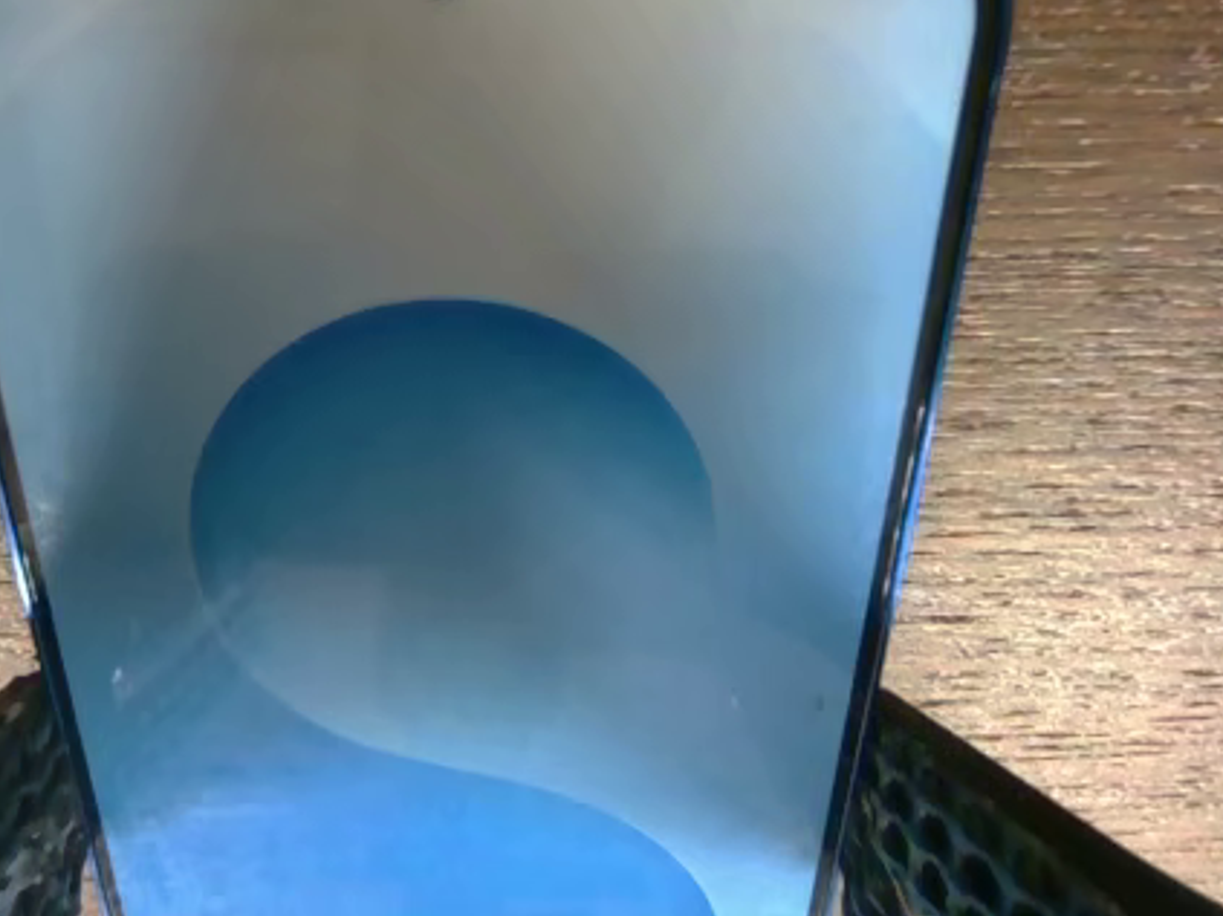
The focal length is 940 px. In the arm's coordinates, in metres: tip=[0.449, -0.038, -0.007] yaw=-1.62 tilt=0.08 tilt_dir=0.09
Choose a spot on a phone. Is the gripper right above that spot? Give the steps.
Phone: at (452, 180)
Where the gripper would land: (472, 732)
Gap right in the picture ≈ -0.001 m
Gap up in the picture ≈ 0.056 m
Picture right, in the arm's axes = (cos(yaw), sin(yaw)) = (cos(-1.62), sin(-1.62)) = (-0.049, -0.999)
Picture up, in the arm's axes = (-sin(yaw), cos(yaw)) = (0.999, -0.049)
Move = gap right * picture right + gap up * picture up = -0.001 * (-0.049, -0.999) + 0.056 * (0.999, -0.049) = (0.056, -0.002) m
New position = tip + move = (0.449, -0.038) + (0.056, -0.002) = (0.505, -0.040) m
Distance to move = sqrt(0.056^2 + (-0.002)^2) = 0.056 m
Lined up (within 0.02 m)? 0.056 >= 0.02, so no
